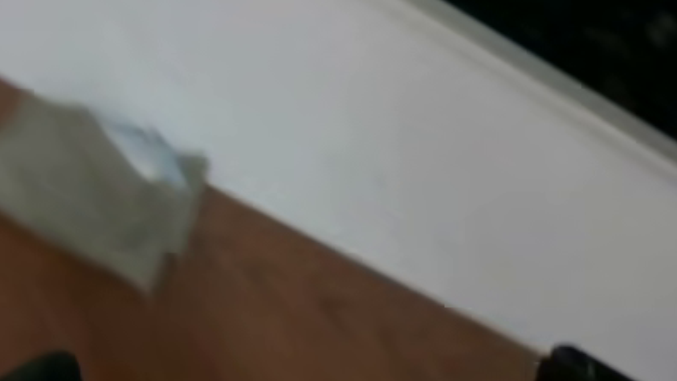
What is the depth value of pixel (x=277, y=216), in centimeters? 81.6cm
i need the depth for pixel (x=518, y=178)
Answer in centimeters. 71.5cm
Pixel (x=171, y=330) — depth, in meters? 0.625m
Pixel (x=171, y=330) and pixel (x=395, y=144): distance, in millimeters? 351mm
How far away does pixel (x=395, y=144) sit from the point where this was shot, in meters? 0.711m
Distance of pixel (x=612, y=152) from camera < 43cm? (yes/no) no
